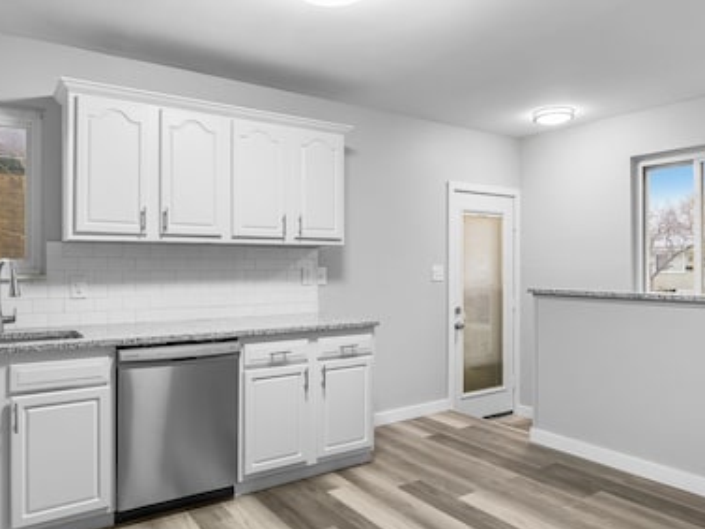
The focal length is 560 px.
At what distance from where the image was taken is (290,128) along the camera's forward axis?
142 inches

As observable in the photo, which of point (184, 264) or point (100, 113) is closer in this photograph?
point (100, 113)

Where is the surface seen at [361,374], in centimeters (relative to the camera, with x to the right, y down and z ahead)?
(5, 70, 358)

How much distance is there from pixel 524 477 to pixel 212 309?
7.13 ft

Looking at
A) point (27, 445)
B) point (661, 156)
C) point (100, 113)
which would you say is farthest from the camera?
point (661, 156)

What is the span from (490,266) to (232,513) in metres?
3.41

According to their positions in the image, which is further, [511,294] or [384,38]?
[511,294]

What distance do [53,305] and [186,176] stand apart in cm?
103

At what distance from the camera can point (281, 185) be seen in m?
3.57

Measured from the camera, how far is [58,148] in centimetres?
312

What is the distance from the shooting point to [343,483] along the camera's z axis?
10.8 feet

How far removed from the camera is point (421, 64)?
357 cm

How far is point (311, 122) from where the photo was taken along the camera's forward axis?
12.1 ft

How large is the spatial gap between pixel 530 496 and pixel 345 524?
1.06m

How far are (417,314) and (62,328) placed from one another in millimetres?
2769

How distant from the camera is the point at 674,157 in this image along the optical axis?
465 centimetres

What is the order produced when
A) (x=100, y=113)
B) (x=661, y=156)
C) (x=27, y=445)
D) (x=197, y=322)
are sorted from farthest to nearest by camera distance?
(x=661, y=156) > (x=197, y=322) > (x=100, y=113) > (x=27, y=445)

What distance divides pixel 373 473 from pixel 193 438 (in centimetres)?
117

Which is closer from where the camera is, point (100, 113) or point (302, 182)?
point (100, 113)

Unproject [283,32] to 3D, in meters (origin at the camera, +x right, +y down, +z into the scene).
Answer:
(-0.39, -1.29, 3.07)

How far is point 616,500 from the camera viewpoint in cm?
309

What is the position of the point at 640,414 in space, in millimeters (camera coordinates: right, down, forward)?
(1714, 891, 3450)

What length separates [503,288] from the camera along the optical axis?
5470 millimetres
